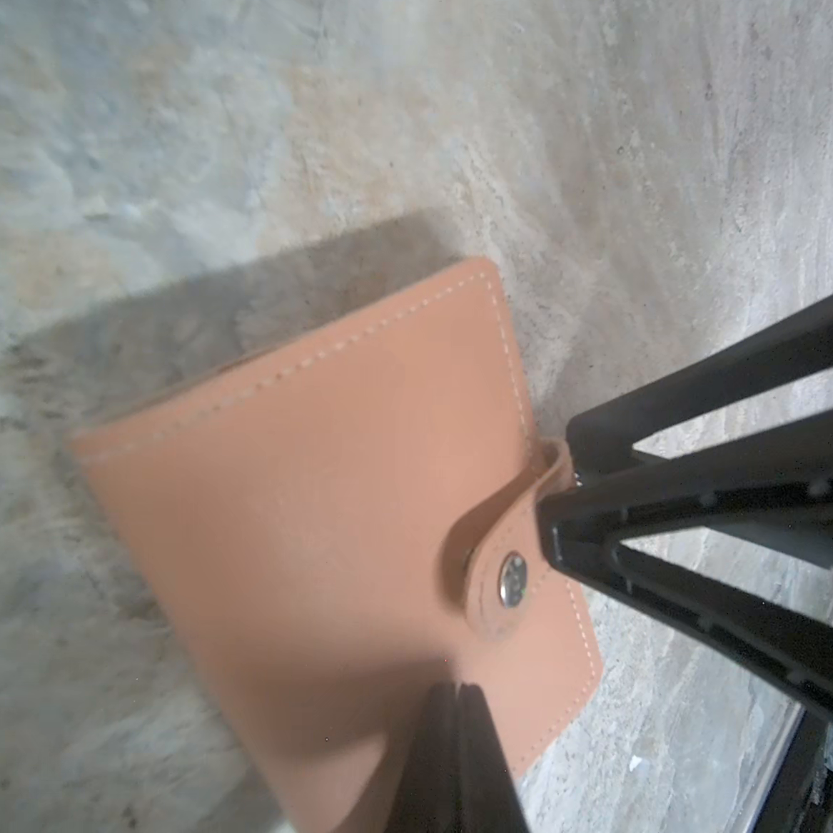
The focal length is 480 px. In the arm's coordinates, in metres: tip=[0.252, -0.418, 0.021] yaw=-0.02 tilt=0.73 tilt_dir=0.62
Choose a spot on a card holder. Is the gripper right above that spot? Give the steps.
Card holder: at (336, 510)
Where the gripper would land: (425, 687)
Offset right in the image: about -0.020 m
Offset up in the image: about 0.038 m
Image right, in the arm's axes = (cos(yaw), sin(yaw)) = (cos(-0.02), sin(-0.02)) = (1.000, -0.020)
Image up, in the arm's axes = (-sin(yaw), cos(yaw)) = (0.020, 1.000)
Move = offset right * image right + offset up * image up = -0.020 * (1.000, -0.020) + 0.038 * (0.020, 1.000) = (-0.019, 0.038) m
New position = tip + move = (0.252, -0.418) + (-0.019, 0.038) = (0.233, -0.380) m
Distance to move = sqrt((-0.019)^2 + 0.038^2) = 0.042 m
Lined up (within 0.02 m)? 0.042 >= 0.02, so no
